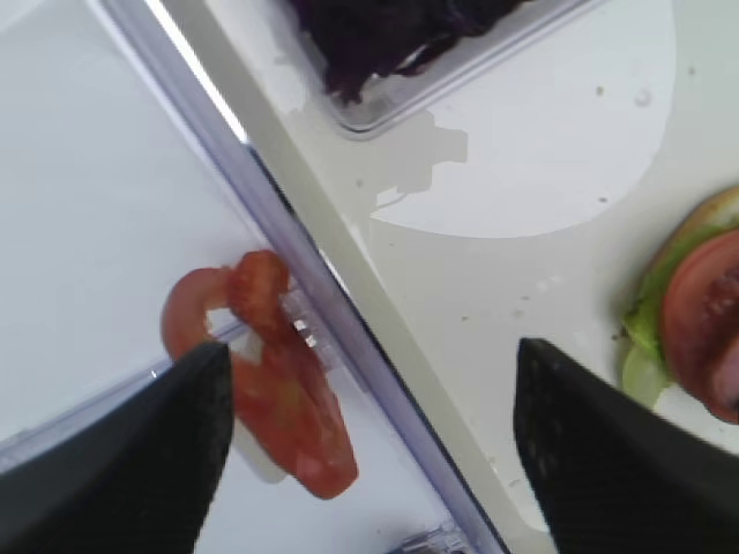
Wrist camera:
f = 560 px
What's the range from the camera to the spot at pixel 32,89? Roughly is fine.

19 cm.

What's the range from the camera to the spot at pixel 570,382? Roughly is fine.

10 cm.

What's the range from the camera to the spot at pixel 83,46? Roughly is fine.

19 cm.

What's the range from the camera to the spot at pixel 506,394? Roughly is fine.

24 cm.

What's the range from the camera to the spot at pixel 30,27? Roughly is fine.

18 cm.

What's the range from the camera to the spot at pixel 457,25? Roughly is fine.

16 cm.

What is the depth value of the spot at pixel 352,500? Roughly is fine.

26 cm.

